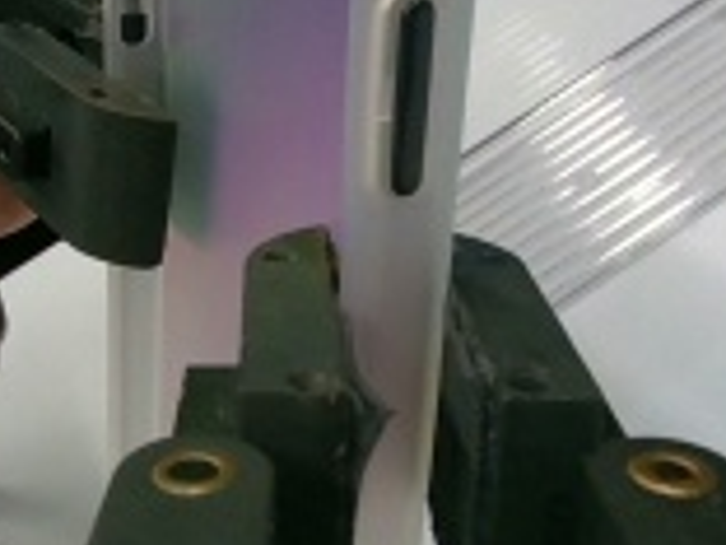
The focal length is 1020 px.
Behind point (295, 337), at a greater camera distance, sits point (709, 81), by 313 mm.
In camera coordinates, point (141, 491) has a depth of 69 mm.
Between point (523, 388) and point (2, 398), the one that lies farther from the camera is point (2, 398).
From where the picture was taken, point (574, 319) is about 338 mm away.
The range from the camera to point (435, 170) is 85 mm.
